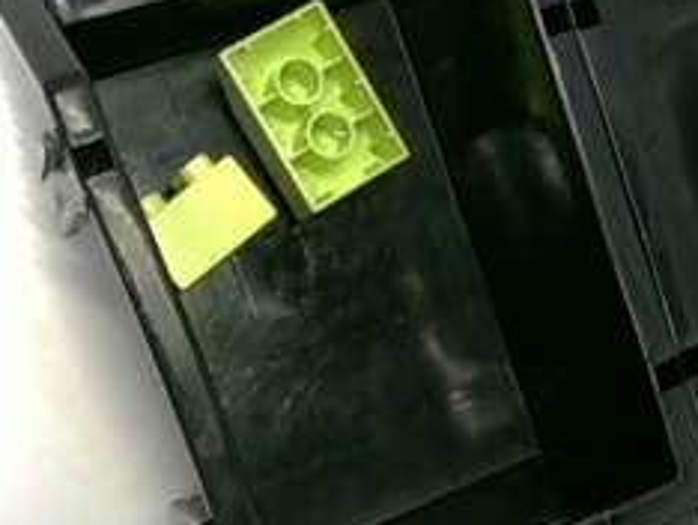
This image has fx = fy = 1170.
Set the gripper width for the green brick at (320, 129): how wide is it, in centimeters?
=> 3.5 cm
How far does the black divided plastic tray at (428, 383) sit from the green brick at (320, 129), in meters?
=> 0.080 m
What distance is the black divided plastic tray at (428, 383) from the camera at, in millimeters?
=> 348 mm
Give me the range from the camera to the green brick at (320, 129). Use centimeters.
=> 32.1 cm
